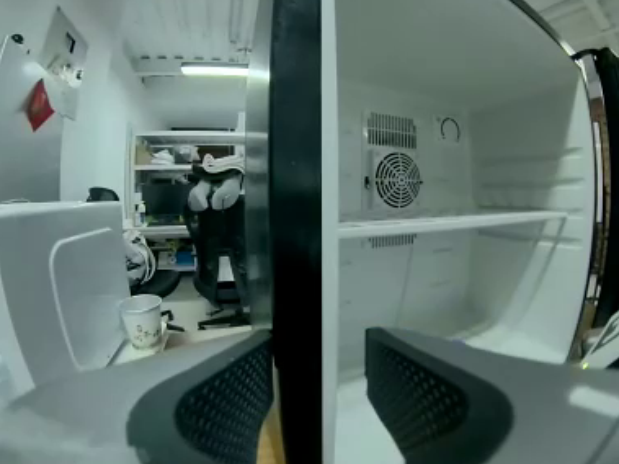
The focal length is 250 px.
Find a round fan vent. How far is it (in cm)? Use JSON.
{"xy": [394, 180], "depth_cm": 33.9}
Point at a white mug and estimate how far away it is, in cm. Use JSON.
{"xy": [146, 321], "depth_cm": 29.1}
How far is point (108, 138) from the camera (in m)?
1.948
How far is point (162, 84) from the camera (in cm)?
296.4
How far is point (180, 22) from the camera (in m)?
2.078
